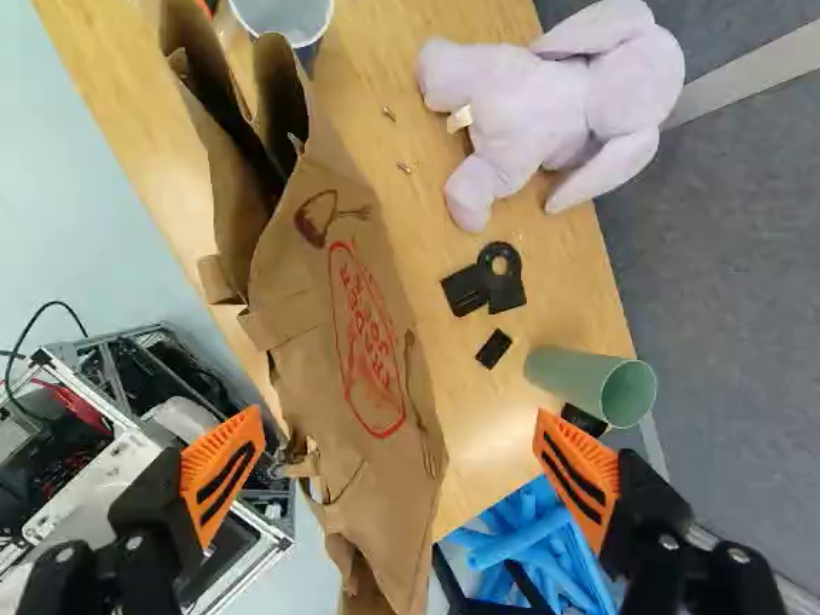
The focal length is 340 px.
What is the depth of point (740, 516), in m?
0.61
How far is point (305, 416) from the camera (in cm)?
19.1
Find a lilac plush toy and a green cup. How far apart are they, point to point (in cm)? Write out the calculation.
Lilac plush toy: pixel (561, 97), depth ≈ 38.0 cm
Green cup: pixel (595, 386), depth ≈ 41.8 cm
Offset across the image ≈ 33.7 cm
Depth offset = 41.8 - 38.0 = 3.8 cm
Distance = sqrt(offset across the image^2 + depth offset^2) = sqrt(33.7^2 + 3.8^2) = 33.9 cm
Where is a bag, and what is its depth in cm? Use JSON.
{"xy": [343, 303], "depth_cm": 29.1}
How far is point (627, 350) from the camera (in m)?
0.61
